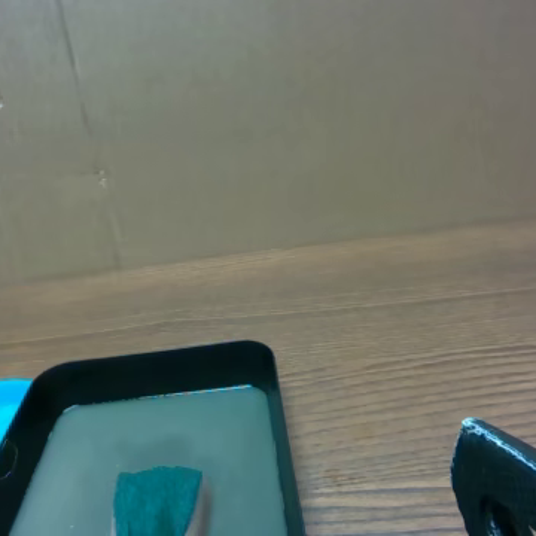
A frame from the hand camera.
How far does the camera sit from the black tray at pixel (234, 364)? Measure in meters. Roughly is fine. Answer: 0.38
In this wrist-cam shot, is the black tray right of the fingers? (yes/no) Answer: Yes.
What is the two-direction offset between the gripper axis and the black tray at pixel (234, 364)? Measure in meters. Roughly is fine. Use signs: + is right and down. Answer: [0.01, 0.16]
